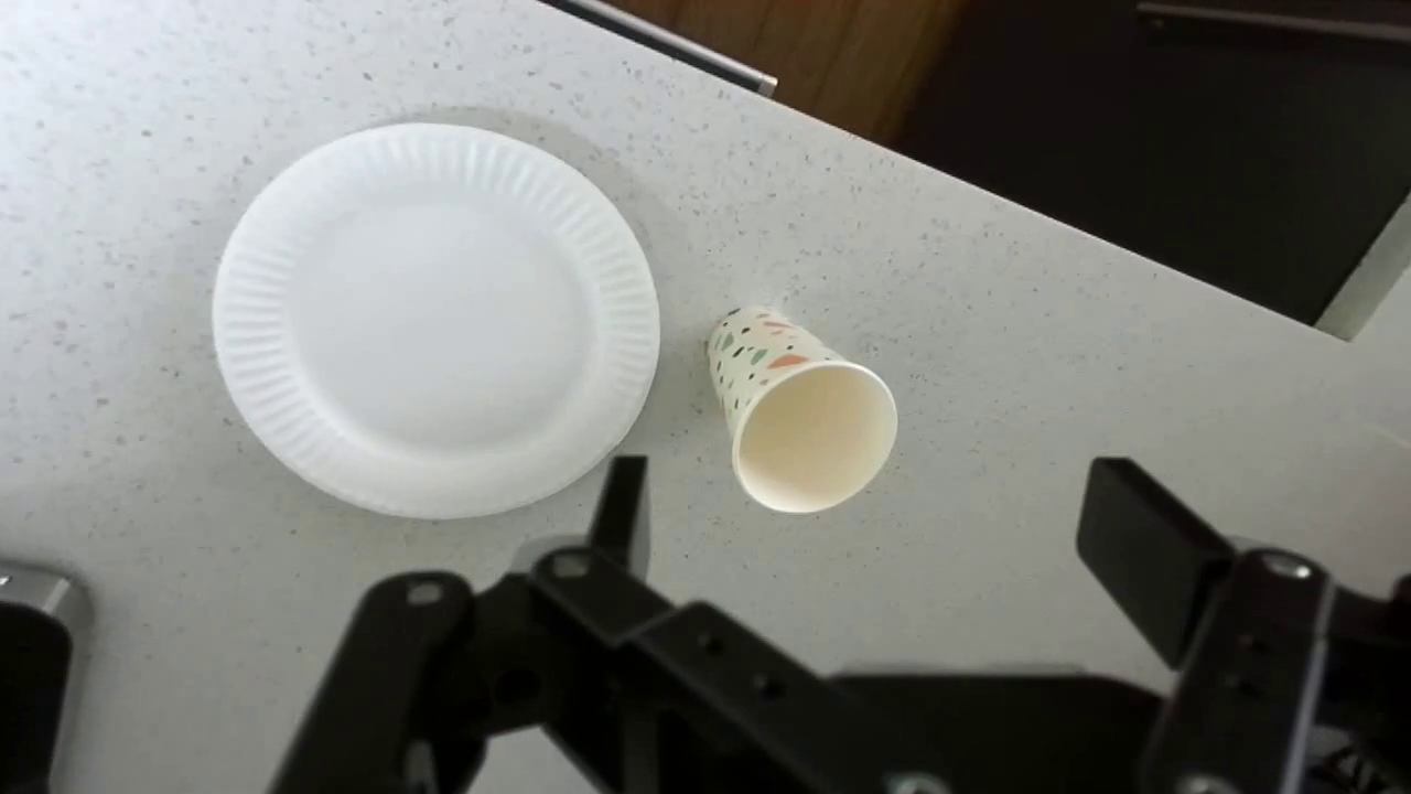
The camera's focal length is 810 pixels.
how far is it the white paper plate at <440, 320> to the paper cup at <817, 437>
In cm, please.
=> Approx. 20.7 centimeters
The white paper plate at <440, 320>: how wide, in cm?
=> Approx. 21.7 centimeters
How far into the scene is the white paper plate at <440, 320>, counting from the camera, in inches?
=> Approx. 16.6 inches
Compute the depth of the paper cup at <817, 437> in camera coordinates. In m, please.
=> Approx. 0.426 meters
